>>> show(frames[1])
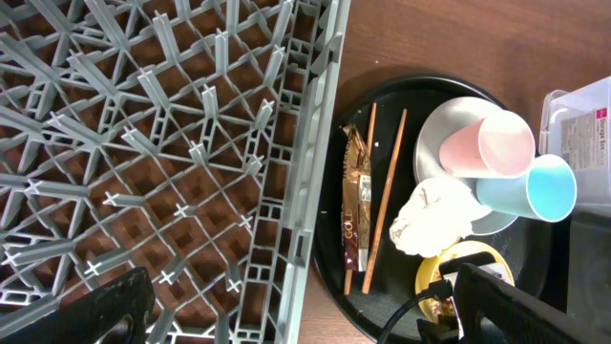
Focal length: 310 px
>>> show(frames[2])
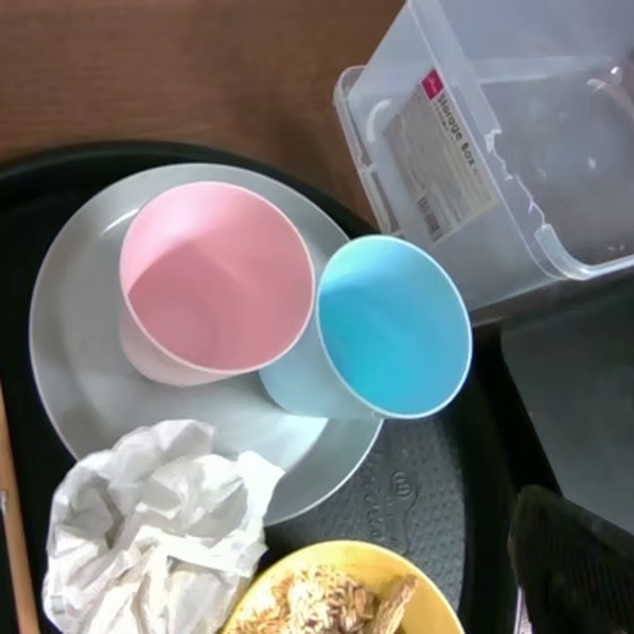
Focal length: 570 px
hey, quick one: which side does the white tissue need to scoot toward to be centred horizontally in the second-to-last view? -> Left.
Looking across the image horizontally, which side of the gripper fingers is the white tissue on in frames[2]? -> Left.
